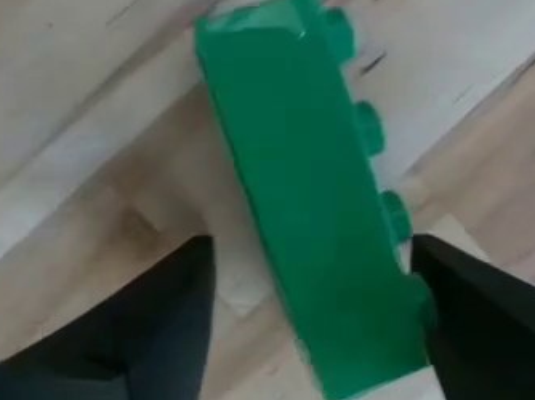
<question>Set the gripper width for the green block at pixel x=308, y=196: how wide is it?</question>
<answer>~2.0 cm</answer>
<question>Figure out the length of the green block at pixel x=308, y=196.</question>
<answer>~6.6 cm</answer>
